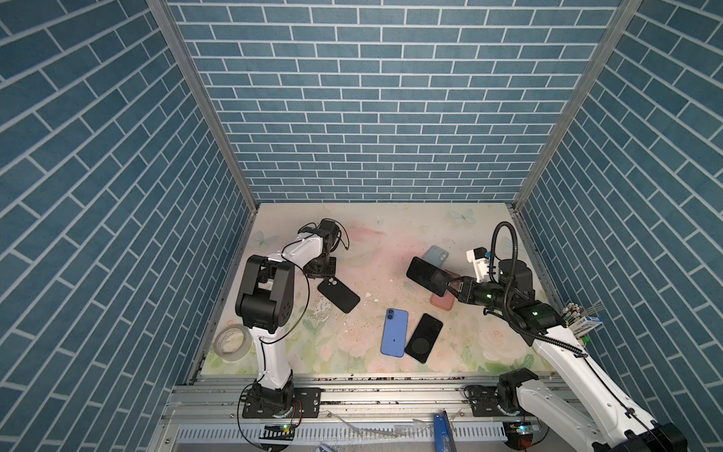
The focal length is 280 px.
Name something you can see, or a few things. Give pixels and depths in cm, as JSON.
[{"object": "black smartphone", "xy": [420, 344], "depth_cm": 84.9}]
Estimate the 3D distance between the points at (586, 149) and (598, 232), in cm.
26.9
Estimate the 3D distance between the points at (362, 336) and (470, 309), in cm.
37.1
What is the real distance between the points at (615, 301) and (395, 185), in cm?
81.6
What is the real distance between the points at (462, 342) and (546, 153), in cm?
76.5
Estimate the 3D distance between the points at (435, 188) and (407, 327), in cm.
60.4
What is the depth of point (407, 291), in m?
0.973
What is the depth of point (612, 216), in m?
0.771
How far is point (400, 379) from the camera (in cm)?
82.1
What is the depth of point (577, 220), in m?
0.914
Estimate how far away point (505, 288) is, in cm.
59.9
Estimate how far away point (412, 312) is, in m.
0.925
